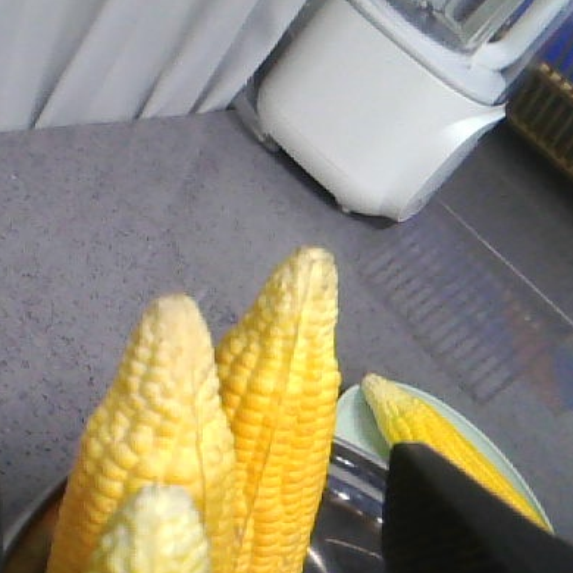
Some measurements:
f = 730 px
Input: what is distance of the green plate to the camera
Output: I'd say 50.0 cm.
Input: What's the sideways correction so the jaws line up with the green plate?
Output: Should be 12.0 cm right.
